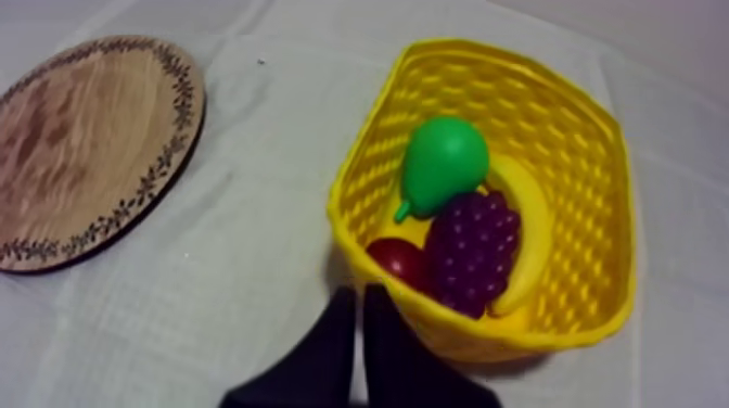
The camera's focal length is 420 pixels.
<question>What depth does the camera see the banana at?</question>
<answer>roughly 30.5 centimetres</answer>
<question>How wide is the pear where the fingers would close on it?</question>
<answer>roughly 6.1 centimetres</answer>
